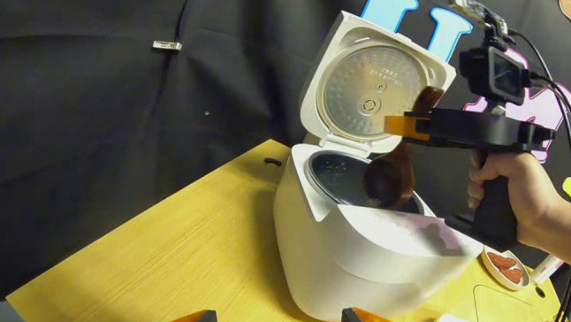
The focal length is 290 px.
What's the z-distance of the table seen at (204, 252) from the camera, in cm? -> 38.7 centimeters
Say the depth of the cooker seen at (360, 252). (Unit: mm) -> 244 millimeters
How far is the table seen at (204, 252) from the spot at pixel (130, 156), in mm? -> 648 millimeters
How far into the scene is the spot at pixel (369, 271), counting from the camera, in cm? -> 24.9 centimeters
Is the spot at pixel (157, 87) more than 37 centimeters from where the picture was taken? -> yes
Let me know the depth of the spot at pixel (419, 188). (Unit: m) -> 0.834 meters
